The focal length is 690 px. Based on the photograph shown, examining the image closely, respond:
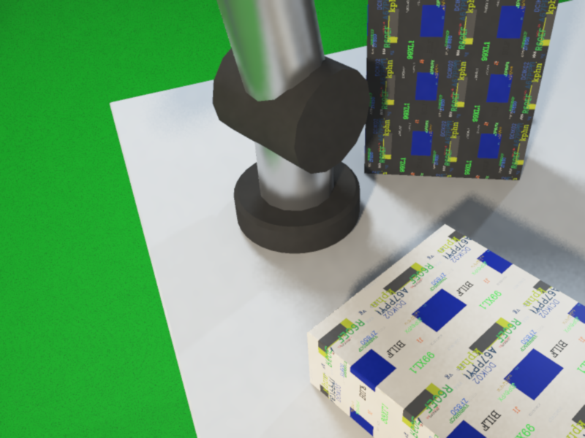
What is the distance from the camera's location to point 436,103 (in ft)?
2.165

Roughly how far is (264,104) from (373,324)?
19.9cm

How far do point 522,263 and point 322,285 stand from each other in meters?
0.183

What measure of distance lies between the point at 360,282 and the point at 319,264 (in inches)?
1.72

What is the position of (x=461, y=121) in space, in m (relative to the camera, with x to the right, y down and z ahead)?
(0.165, -0.095, 0.670)

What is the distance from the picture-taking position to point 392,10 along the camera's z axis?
603 mm

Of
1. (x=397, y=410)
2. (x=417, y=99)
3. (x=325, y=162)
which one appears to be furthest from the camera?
(x=417, y=99)

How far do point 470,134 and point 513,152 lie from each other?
0.049 meters

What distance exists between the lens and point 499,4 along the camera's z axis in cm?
58.5

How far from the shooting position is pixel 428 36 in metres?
0.615

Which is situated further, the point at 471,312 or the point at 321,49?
the point at 321,49

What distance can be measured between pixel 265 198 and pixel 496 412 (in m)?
0.300

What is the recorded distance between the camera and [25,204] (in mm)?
1690

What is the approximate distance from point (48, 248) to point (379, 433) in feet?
4.084

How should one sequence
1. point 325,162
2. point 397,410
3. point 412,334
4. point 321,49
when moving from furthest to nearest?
1. point 325,162
2. point 321,49
3. point 412,334
4. point 397,410

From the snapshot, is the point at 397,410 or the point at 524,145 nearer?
the point at 397,410

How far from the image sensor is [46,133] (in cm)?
191.4

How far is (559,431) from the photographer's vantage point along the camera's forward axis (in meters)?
0.430

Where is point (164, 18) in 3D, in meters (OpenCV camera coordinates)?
(-0.449, -0.702, 2.398)

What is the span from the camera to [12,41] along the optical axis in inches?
91.74

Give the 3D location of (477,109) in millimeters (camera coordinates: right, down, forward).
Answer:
(178, -105, 658)

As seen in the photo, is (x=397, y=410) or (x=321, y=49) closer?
(x=397, y=410)

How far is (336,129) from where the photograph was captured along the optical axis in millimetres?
582
